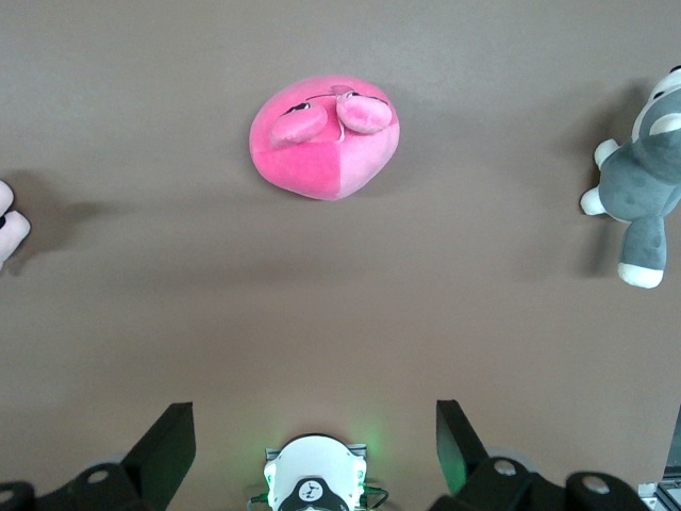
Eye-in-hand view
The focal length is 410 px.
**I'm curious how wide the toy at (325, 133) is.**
about 17.0 cm

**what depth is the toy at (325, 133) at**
about 43.8 cm

